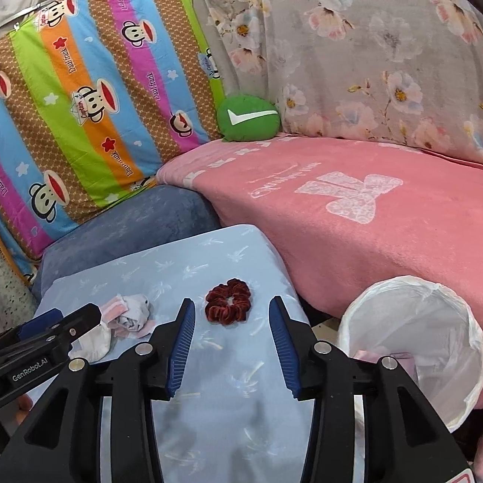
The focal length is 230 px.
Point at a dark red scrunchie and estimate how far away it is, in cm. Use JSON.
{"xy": [218, 311], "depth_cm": 33.5}
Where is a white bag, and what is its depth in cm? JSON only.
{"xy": [414, 315], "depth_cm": 29.1}
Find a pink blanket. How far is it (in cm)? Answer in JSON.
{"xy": [352, 215], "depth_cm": 40.9}
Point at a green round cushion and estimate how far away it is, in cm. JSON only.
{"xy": [237, 126], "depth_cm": 113.6}
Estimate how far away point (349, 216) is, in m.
0.410
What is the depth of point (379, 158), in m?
0.615
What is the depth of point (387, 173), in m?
0.523
